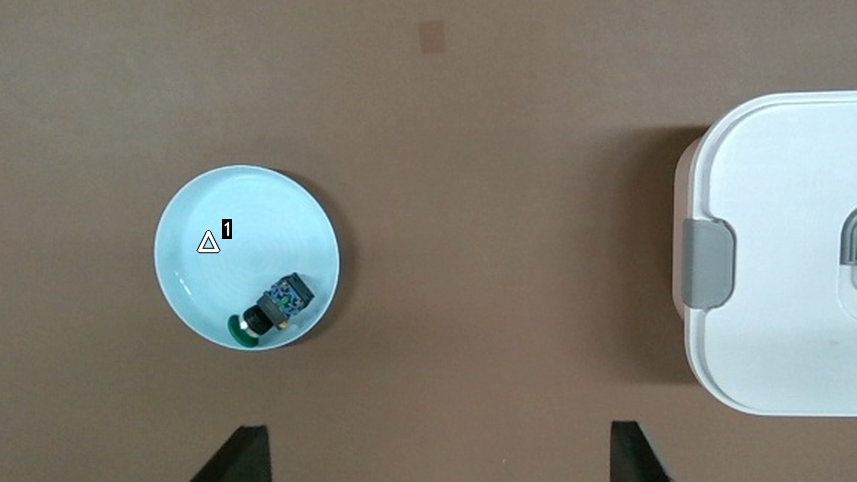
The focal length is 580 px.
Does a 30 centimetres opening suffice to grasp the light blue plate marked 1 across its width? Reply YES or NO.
YES
